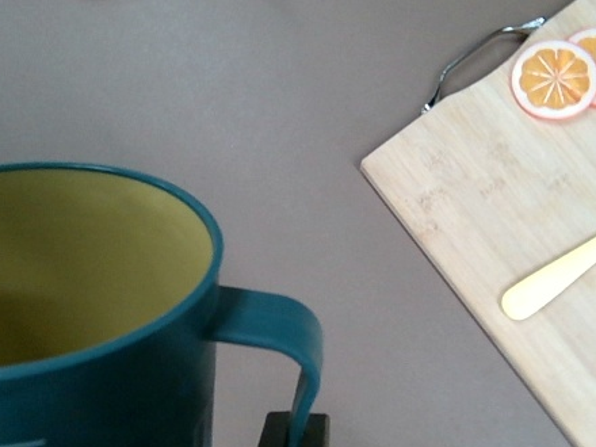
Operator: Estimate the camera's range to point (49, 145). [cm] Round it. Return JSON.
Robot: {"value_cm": 41}
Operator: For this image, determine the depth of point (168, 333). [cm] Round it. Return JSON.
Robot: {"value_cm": 10}
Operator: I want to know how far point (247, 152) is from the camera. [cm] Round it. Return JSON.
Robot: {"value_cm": 40}
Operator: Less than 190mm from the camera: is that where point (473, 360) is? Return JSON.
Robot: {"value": false}
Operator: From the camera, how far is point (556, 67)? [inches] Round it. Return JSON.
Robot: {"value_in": 14}
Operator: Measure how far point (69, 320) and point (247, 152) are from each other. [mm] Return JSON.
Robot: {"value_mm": 257}
